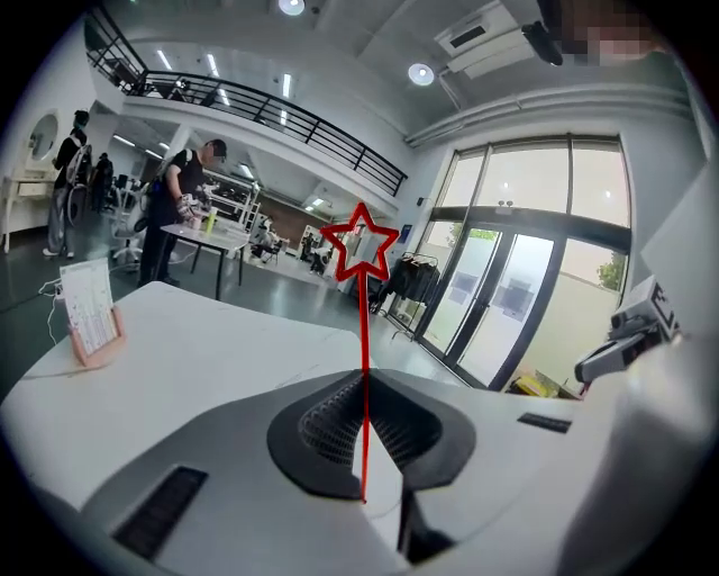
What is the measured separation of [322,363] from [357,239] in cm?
449.5

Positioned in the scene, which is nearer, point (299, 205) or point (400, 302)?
point (400, 302)

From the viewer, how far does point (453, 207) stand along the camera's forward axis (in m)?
3.079

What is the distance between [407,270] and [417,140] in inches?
151.95

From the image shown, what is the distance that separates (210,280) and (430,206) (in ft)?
14.259

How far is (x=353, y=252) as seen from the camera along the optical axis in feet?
15.215

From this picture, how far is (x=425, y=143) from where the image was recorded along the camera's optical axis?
12.481ft

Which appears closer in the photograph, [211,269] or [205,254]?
[211,269]

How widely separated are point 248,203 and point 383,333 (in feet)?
12.898

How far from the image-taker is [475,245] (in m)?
2.557

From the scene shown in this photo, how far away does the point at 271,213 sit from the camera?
5347 mm

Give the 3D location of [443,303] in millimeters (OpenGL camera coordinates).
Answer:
(1455, -297, -2850)

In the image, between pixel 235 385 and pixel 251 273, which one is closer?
pixel 235 385

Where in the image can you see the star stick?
[363,327]

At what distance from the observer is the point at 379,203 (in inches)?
155.98

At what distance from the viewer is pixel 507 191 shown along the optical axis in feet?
7.131

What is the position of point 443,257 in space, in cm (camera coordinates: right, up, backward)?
(160.6, 58.1, -312.9)

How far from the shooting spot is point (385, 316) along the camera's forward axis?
3.846 meters
